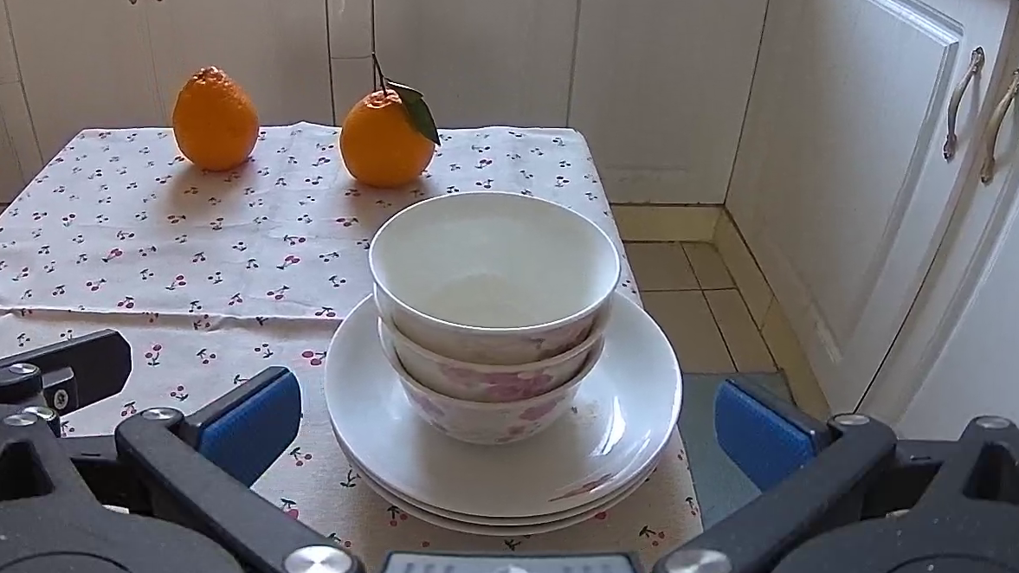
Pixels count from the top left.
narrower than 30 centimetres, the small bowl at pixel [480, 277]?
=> yep
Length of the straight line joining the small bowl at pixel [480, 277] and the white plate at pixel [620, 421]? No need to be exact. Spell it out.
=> ten centimetres
